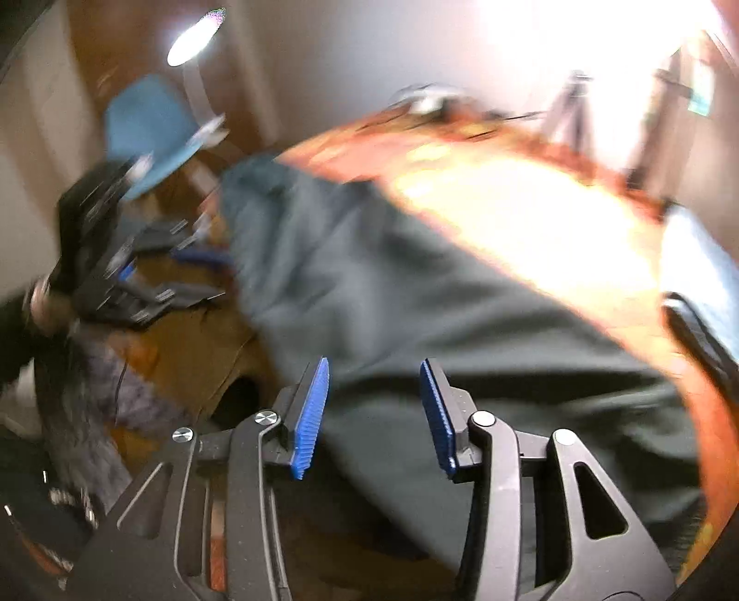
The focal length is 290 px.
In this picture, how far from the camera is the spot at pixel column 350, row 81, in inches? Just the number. 31.3
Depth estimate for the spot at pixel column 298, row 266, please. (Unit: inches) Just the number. 11.5
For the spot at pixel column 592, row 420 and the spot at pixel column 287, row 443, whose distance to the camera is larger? spot at pixel column 592, row 420
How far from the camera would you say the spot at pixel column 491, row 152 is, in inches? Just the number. 17.0
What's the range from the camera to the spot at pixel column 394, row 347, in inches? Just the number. 8.9
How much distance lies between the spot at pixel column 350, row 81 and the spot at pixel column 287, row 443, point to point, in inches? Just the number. 42.3
